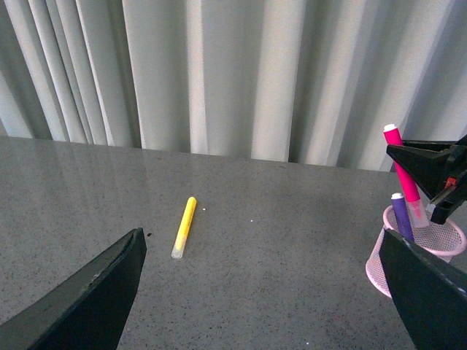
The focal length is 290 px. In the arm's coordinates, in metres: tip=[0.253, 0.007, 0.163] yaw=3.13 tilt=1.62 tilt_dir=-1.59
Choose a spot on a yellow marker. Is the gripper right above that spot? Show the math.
Yellow marker: at (182, 235)
Going straight down, the gripper lands: below the image
Error right in the image ≈ -0.077 m
Error up in the image ≈ 0.275 m
Image right, in the arm's axes = (cos(yaw), sin(yaw)) = (cos(3.13), sin(3.13)) = (-1.000, 0.012)
Image up, in the arm's axes = (-sin(yaw), cos(yaw)) = (-0.012, -1.000)
Move = error right * image right + error up * image up = -0.077 * (-1.000, 0.012) + 0.275 * (-0.012, -1.000) = (0.074, -0.276) m
New position = tip + move = (0.253, 0.007) + (0.074, -0.276) = (0.327, -0.269) m
Distance to move = sqrt(0.074^2 + (-0.276)^2) = 0.286 m
Lined up (within 0.02 m)? 0.286 >= 0.02, so no
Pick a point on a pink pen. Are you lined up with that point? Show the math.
Pink pen: at (391, 131)
Going straight down, the gripper lands: below the image
Error right in the image ≈ 0.165 m
Error up in the image ≈ 0.223 m
Image right, in the arm's axes = (cos(yaw), sin(yaw)) = (cos(3.13), sin(3.13)) = (-1.000, 0.012)
Image up, in the arm's axes = (-sin(yaw), cos(yaw)) = (-0.012, -1.000)
Move = error right * image right + error up * image up = 0.165 * (-1.000, 0.012) + 0.223 * (-0.012, -1.000) = (-0.168, -0.221) m
New position = tip + move = (0.253, 0.007) + (-0.168, -0.221) = (0.085, -0.214) m
Distance to move = sqrt((-0.168)^2 + (-0.221)^2) = 0.278 m
Lined up (within 0.02 m)? 0.278 >= 0.02, so no
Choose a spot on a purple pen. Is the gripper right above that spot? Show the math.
Purple pen: at (399, 207)
Going straight down, the gripper lands: below the image
Error right in the image ≈ 0.200 m
Error up in the image ≈ 0.218 m
Image right, in the arm's axes = (cos(yaw), sin(yaw)) = (cos(3.13), sin(3.13)) = (-1.000, 0.012)
Image up, in the arm's axes = (-sin(yaw), cos(yaw)) = (-0.012, -1.000)
Move = error right * image right + error up * image up = 0.200 * (-1.000, 0.012) + 0.218 * (-0.012, -1.000) = (-0.203, -0.216) m
New position = tip + move = (0.253, 0.007) + (-0.203, -0.216) = (0.050, -0.209) m
Distance to move = sqrt((-0.203)^2 + (-0.216)^2) = 0.296 m
Lined up (within 0.02 m)? 0.296 >= 0.02, so no
